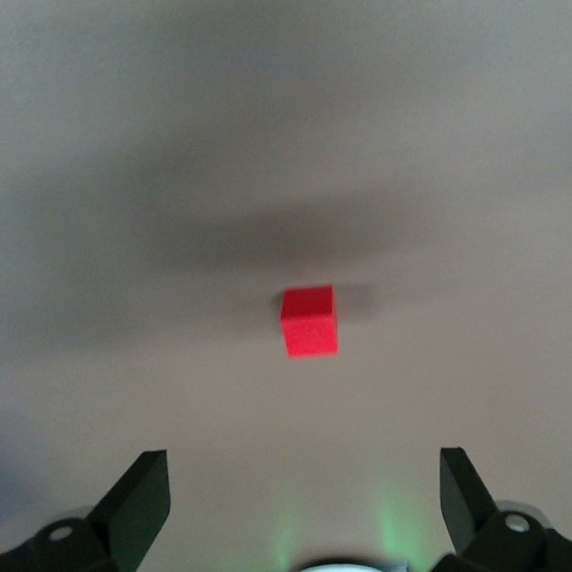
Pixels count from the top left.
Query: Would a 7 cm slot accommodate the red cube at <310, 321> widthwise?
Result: Yes
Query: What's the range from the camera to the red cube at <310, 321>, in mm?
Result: 303 mm
